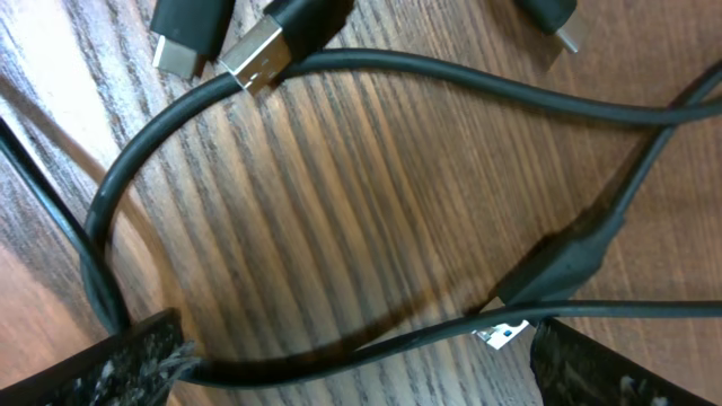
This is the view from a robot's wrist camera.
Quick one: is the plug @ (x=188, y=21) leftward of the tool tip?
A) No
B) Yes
B
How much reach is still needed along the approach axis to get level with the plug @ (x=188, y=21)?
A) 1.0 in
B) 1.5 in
A
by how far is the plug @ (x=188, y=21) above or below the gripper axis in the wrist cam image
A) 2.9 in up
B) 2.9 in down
A
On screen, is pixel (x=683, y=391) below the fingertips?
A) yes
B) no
A
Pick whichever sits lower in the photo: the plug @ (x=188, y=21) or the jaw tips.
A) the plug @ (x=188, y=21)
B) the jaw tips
B
